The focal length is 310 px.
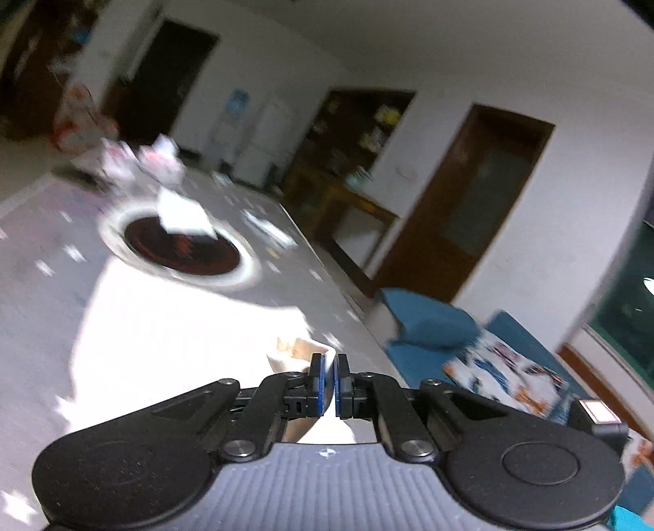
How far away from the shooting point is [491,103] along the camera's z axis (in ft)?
6.34

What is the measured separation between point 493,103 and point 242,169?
355.4 centimetres

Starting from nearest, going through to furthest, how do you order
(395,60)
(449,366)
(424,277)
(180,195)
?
(180,195)
(449,366)
(424,277)
(395,60)

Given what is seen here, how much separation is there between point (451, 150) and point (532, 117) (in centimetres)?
78.6

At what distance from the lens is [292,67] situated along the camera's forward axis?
3874 millimetres

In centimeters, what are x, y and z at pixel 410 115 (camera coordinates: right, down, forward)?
(85.3, -180.3, 274.7)

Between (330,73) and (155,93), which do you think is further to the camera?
(330,73)

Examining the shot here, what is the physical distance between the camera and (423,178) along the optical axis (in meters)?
2.47

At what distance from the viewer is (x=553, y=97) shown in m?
1.46

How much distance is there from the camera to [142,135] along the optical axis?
3.48m

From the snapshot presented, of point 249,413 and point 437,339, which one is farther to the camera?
point 437,339

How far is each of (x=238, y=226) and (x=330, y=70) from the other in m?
4.85

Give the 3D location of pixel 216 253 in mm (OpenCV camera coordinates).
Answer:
(-207, -61, 529)

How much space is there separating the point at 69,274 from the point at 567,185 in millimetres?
2264

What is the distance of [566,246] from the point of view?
1.41m

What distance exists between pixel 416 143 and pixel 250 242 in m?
2.55

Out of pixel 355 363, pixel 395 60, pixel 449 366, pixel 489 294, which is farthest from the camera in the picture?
pixel 395 60

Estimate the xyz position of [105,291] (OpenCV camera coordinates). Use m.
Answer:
(-0.251, 0.005, 0.274)

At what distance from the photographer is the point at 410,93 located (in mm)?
2784

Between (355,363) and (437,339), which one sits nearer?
(355,363)

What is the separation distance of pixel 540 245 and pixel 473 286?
55.3 cm

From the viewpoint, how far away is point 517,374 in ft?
4.20

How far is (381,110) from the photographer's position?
3209mm
